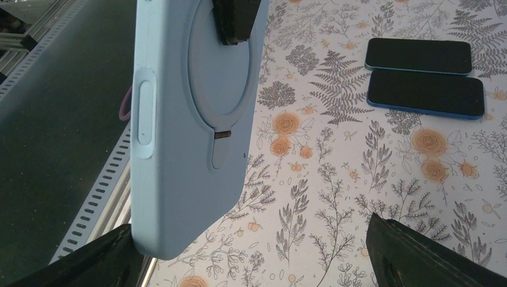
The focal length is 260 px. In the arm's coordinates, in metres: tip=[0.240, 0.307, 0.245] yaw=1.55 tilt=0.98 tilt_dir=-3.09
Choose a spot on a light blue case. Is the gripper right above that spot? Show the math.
Light blue case: pixel (196, 75)
Spot straight below the gripper: (285, 277)
Offset right in the picture ≈ -0.016 m
Offset up in the picture ≈ 0.044 m
Picture right, in the arm's axes = (cos(yaw), sin(yaw)) = (cos(1.55), sin(1.55)) = (0.021, 1.000)
Picture up, in the arm's axes = (-sin(yaw), cos(yaw)) = (-1.000, 0.021)
Move = offset right × picture right + offset up × picture up = -0.016 × (0.021, 1.000) + 0.044 × (-1.000, 0.021) = (-0.044, -0.015) m
Goal = tip + move = (0.240, 0.307) + (-0.044, -0.015) = (0.196, 0.292) m
Distance to move = √((-0.044)² + (-0.015)²) = 0.046 m
Lined up (within 0.02 m)? 0.046 ≥ 0.02, so no
